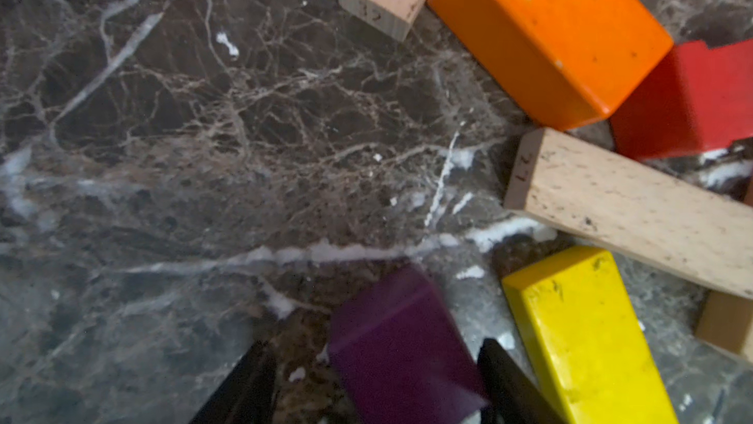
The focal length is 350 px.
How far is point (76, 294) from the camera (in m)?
0.10
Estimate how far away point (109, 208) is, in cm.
10.5
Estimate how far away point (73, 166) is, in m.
0.11
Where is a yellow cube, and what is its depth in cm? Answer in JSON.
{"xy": [569, 300], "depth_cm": 9.7}
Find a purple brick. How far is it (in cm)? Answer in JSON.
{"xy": [400, 358], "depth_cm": 8.1}
